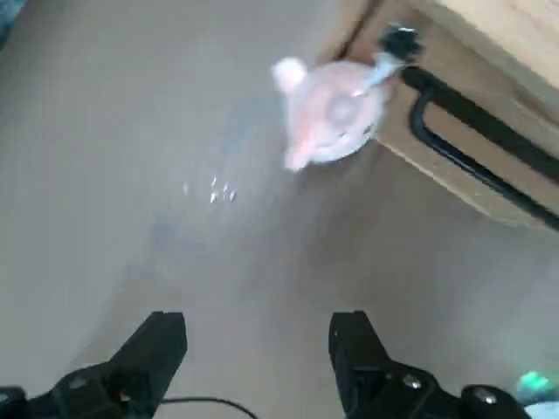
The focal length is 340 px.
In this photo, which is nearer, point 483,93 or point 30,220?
point 483,93

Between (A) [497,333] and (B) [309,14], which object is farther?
(A) [497,333]

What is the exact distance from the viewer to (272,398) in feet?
1.767

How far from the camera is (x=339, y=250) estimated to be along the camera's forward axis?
1.659ft

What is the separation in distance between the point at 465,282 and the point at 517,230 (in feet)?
0.365

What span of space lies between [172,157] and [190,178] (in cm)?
3.9

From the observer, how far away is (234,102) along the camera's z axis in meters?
0.471

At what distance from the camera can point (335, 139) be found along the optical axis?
24.4 cm

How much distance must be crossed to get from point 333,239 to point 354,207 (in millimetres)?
57

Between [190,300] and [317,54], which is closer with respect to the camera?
[317,54]

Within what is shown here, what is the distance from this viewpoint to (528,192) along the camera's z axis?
0.982 feet

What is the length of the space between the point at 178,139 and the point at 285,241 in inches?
8.32

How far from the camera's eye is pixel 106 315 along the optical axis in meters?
0.511

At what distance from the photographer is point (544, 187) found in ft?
0.886

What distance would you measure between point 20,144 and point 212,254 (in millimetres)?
311

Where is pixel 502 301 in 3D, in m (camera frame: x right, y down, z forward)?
(0.346, 0.139, 0.526)

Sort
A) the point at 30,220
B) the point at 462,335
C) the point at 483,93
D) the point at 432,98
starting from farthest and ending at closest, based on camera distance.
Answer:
the point at 462,335
the point at 30,220
the point at 432,98
the point at 483,93

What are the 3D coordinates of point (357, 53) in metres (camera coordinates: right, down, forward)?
(0.056, -0.119, 0.250)

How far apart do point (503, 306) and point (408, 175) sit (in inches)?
10.41

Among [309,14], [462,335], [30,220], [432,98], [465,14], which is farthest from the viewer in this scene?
[462,335]

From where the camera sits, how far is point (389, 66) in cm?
20.2

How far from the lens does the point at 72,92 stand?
1.521 feet

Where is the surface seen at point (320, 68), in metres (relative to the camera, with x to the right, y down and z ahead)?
(0.028, -0.106, 0.246)
